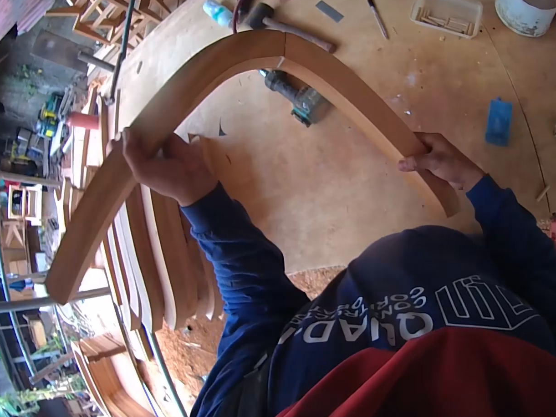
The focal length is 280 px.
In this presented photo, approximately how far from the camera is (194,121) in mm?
899

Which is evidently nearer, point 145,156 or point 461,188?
point 145,156

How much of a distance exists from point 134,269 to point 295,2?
879mm

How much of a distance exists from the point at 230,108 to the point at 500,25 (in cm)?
79.2

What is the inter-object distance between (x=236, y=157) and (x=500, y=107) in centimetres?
69.3

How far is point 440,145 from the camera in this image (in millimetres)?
386

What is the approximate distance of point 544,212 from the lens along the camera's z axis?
0.377m

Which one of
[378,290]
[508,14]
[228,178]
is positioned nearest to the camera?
[378,290]

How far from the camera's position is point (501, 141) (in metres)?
0.414

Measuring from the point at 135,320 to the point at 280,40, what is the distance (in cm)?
76.8

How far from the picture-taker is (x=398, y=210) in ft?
1.884

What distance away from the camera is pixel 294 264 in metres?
0.717

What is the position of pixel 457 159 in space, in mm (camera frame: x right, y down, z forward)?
(272, -74, 359)

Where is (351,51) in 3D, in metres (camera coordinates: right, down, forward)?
(0.173, -0.396, 0.607)

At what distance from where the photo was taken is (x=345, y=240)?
645 mm

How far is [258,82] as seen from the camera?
763 mm

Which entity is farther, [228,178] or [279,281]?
[228,178]

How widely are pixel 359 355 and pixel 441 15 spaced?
71.4 cm

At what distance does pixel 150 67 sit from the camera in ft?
3.496

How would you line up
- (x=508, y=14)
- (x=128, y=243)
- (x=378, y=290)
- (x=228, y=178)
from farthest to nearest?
(x=228, y=178), (x=128, y=243), (x=508, y=14), (x=378, y=290)

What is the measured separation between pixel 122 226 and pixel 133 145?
0.467 meters

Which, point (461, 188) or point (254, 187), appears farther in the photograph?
point (254, 187)

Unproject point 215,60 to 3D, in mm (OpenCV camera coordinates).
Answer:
(-90, -194, 331)
